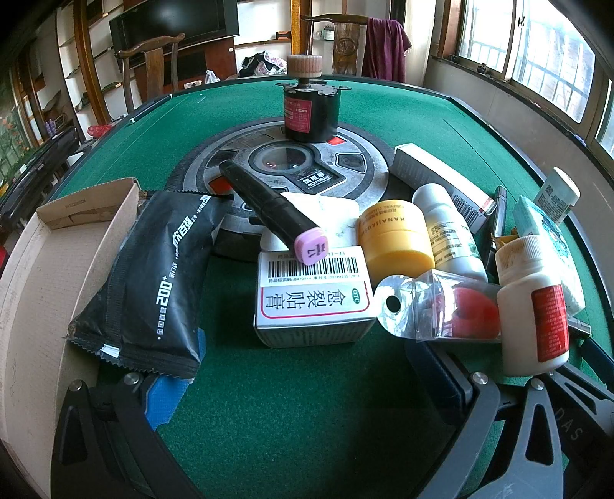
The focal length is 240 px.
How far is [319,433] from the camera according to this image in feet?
0.268

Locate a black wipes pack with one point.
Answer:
(154,280)

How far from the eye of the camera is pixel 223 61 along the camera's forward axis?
2.514 ft

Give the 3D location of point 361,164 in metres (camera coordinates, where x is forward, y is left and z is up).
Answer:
(0.184, -0.046, 0.075)

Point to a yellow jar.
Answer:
(395, 242)

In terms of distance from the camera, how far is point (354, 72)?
2.140 ft

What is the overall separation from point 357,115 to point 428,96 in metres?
0.267

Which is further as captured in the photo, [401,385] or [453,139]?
[453,139]

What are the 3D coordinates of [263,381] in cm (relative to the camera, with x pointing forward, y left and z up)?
(9.6, 1.9, -5.8)

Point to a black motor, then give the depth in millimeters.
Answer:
(311,111), 171 millimeters

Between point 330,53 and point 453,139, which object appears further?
point 330,53

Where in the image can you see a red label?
(551, 324)

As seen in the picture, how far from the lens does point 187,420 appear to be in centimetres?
8.1

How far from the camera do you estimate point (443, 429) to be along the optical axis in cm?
7.6

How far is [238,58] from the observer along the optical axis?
77.3 cm

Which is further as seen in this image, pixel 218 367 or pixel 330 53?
pixel 330 53

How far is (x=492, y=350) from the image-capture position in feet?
0.319

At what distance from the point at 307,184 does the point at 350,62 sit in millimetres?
788

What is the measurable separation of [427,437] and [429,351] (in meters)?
0.048

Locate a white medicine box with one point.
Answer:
(315, 296)

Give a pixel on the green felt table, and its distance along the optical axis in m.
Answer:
(292, 415), 0.087 m

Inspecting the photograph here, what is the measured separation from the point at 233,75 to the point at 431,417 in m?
1.244

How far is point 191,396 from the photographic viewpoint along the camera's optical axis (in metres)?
0.089
